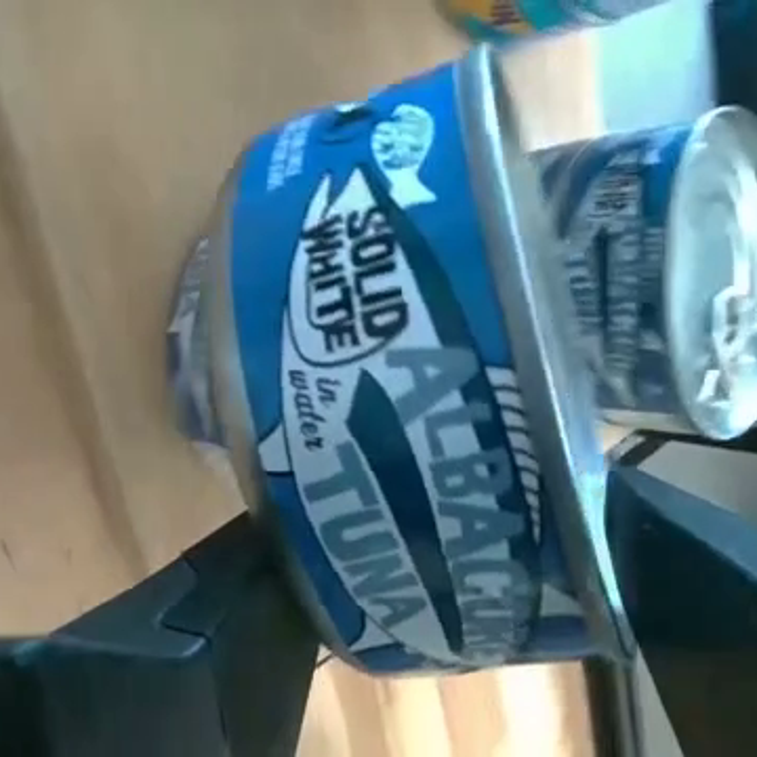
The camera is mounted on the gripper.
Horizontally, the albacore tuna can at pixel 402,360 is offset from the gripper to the left.
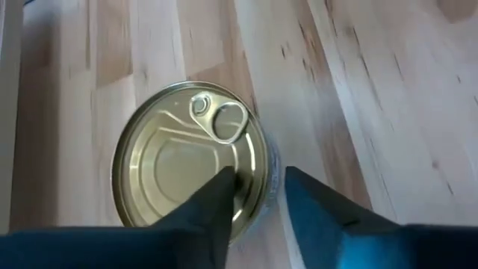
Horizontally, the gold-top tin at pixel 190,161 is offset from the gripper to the left.
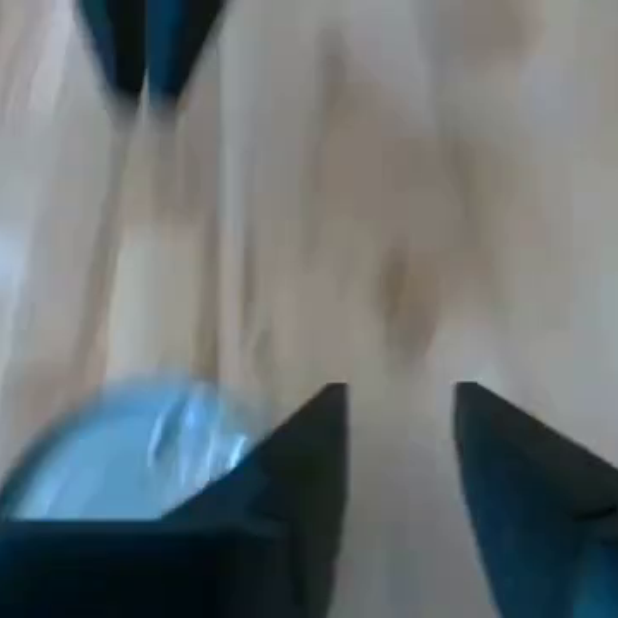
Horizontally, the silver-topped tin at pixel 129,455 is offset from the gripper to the left.
